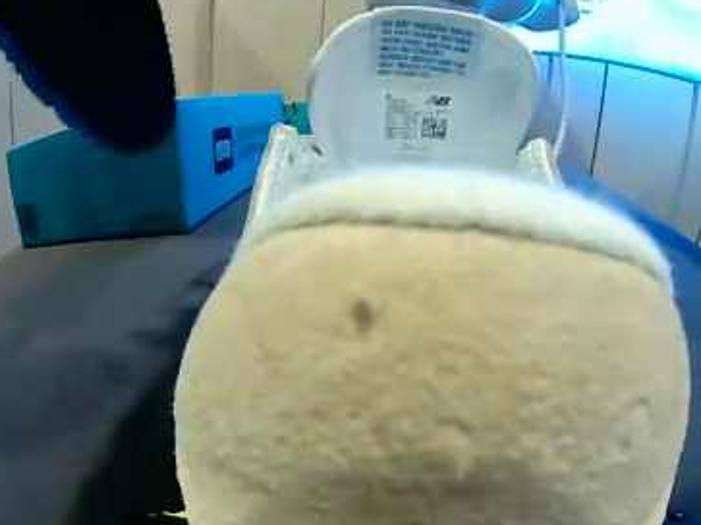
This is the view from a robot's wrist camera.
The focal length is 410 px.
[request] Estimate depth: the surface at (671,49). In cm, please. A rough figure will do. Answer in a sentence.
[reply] From the lens, the surface at (671,49) is about 107 centimeters away.
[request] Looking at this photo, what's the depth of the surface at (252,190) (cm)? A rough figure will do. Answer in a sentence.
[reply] Looking through the camera, the surface at (252,190) is about 57 centimeters away.
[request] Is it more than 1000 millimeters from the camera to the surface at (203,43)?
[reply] Yep.
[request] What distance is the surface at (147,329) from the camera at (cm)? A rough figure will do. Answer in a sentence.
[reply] In this image, the depth of the surface at (147,329) is roughly 24 centimeters.
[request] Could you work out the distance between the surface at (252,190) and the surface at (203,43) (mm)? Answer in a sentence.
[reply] A string stretched from the surface at (252,190) to the surface at (203,43) would measure 2551 millimeters.
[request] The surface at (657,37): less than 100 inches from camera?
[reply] Yep.
